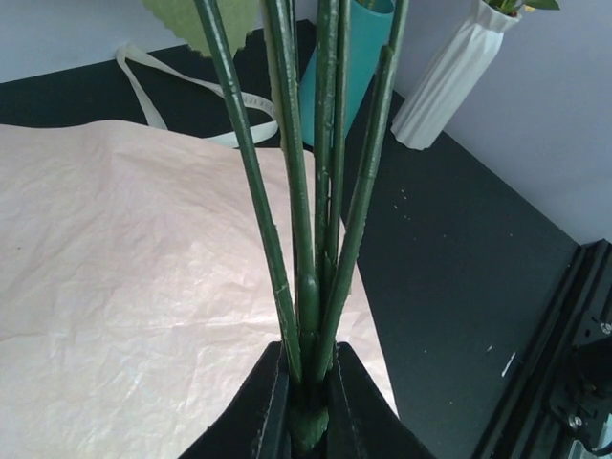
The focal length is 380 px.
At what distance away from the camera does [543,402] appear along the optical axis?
0.45 meters

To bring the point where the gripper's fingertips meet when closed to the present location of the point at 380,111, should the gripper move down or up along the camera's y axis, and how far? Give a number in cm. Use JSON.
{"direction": "up", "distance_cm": 6.1}

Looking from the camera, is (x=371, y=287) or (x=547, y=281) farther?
(x=547, y=281)

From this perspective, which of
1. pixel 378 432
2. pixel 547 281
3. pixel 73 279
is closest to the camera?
pixel 378 432

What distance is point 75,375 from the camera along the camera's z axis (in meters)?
0.33

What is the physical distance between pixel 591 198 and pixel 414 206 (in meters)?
0.36

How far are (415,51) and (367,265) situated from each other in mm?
505

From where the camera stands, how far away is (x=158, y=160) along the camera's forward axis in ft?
1.53

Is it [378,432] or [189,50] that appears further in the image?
[189,50]

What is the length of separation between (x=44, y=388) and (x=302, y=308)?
337 millimetres

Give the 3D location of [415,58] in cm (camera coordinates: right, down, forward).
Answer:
(22.1, -35.3, 75.8)

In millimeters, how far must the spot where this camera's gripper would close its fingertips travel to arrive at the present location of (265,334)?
315

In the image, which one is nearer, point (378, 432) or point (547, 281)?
point (378, 432)

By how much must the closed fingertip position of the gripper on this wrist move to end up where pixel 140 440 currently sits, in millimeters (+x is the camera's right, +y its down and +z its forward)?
(-143, 145, 220)

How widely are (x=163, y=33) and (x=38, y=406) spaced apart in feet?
1.79

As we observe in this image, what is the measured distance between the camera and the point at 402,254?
52.0 cm

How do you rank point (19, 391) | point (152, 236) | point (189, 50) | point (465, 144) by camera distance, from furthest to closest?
point (465, 144)
point (189, 50)
point (152, 236)
point (19, 391)

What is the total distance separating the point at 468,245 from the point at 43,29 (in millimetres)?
652

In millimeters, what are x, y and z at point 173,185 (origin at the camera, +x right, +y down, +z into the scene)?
(-162, -57, 454)

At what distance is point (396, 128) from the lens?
666mm

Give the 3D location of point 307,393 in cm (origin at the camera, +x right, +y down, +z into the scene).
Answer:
(0.0, 3.8, 8.9)

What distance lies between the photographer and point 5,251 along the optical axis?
0.36 meters

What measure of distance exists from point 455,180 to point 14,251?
62.9 centimetres

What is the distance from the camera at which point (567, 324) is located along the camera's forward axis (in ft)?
1.75

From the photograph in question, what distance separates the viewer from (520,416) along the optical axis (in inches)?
17.27

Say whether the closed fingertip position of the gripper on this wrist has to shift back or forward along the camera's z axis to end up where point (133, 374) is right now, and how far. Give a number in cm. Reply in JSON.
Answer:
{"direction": "forward", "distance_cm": 24.5}

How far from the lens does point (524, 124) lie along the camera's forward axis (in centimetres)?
68.8
